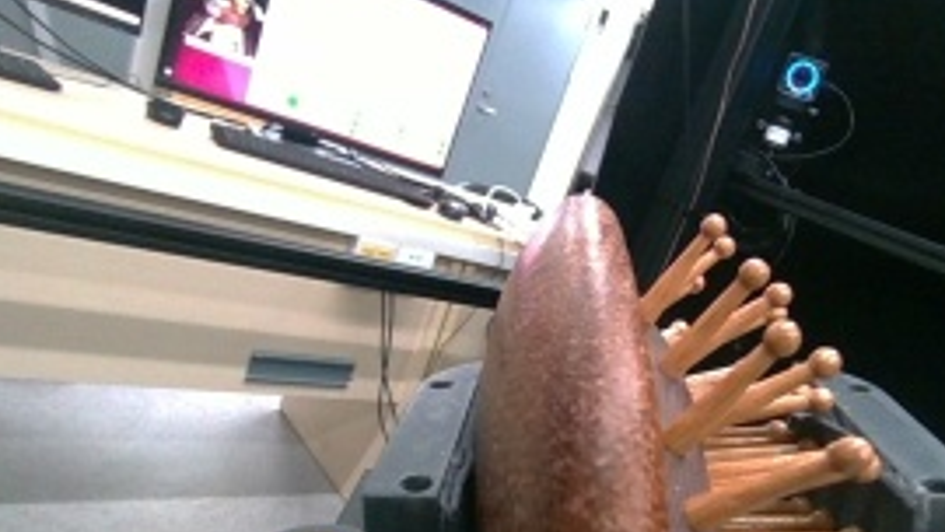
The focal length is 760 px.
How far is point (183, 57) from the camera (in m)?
1.413
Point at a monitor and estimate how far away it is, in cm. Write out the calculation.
Location: (313, 43)
Edges: (176, 2), (467, 91)
Apparent span = √((467 - 176)² + (91 - 2)²) = 304 px
Physical span ≈ 58.8 cm
Distance = focal length × physical span / apparent span = 760 × 58.8 / 304 = 147.0 cm
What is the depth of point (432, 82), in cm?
166.2
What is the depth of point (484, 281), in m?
1.279
